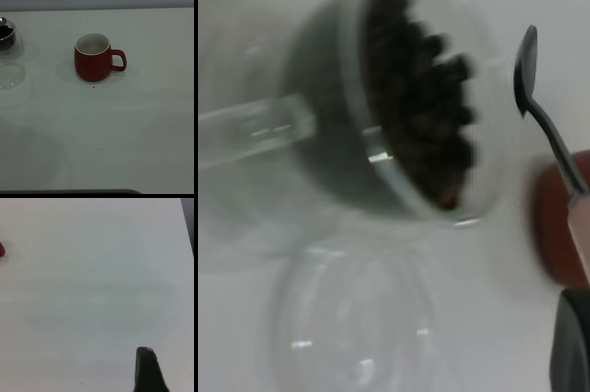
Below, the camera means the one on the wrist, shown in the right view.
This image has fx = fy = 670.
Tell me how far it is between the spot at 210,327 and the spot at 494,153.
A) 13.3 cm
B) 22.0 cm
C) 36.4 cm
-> B) 22.0 cm
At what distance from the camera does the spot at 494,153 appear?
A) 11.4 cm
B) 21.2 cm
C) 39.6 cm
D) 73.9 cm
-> C) 39.6 cm
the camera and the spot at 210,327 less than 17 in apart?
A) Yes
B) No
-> A) Yes
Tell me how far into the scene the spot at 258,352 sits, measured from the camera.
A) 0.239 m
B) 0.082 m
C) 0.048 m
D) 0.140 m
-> A) 0.239 m
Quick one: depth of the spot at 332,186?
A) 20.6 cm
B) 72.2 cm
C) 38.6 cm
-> A) 20.6 cm
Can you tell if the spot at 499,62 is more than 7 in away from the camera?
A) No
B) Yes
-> B) Yes
